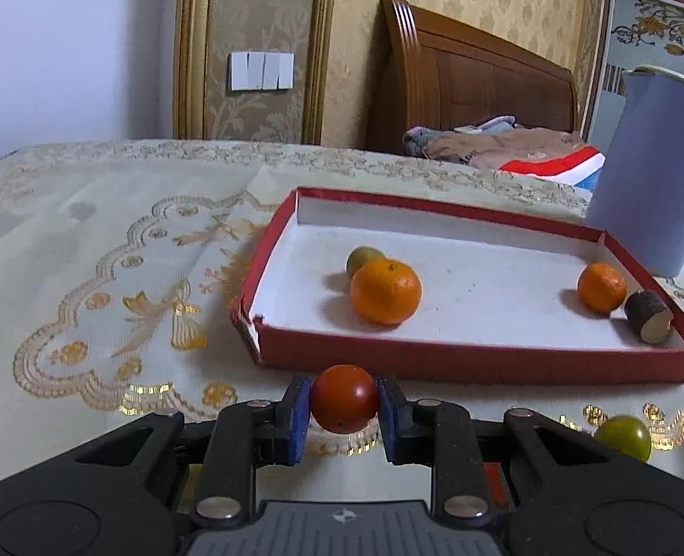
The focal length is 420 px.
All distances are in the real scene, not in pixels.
- Please give distance of the spot at (320, 228) from the spot at (425, 322).
- I get 14.8 cm.
- How much distance lies between the spot at (448, 98) and the spot at (174, 67), point to point?
- Roughly 92.9 cm in a straight line.
- Could you estimate how far the spot at (557, 27) is from the camera?
- Roughly 196.9 cm.
- Give me the direct distance from the spot at (414, 23) to the spot at (557, 27).
- They're about 151.9 cm apart.
- What's the range from the camera to the spot at (248, 130)?
- Estimated at 97.3 cm.
- In this picture, how far from the camera is the spot at (448, 98)?
- Approximately 132.9 cm.
- In this picture, how far from the camera is the spot at (174, 67)?
- Maybe 76.4 cm.
- farther from camera: the spot at (414, 23) or the spot at (320, 228)?
- The spot at (414, 23) sits farther back.
